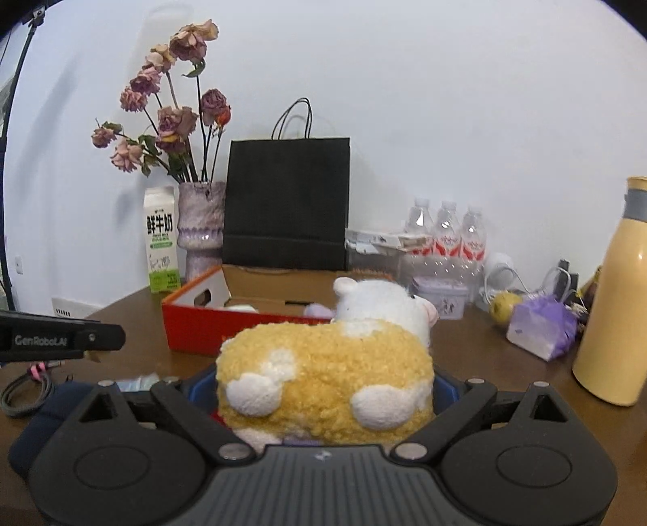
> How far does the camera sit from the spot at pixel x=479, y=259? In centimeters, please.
Approximately 59.2 centimeters
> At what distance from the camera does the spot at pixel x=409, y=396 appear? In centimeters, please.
Approximately 9.3 centimeters
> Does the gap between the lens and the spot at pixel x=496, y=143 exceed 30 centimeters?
Yep
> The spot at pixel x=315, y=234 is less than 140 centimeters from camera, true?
Yep
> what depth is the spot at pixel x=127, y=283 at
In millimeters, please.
Approximately 820 millimeters
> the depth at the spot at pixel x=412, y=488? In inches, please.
Approximately 1.7 inches
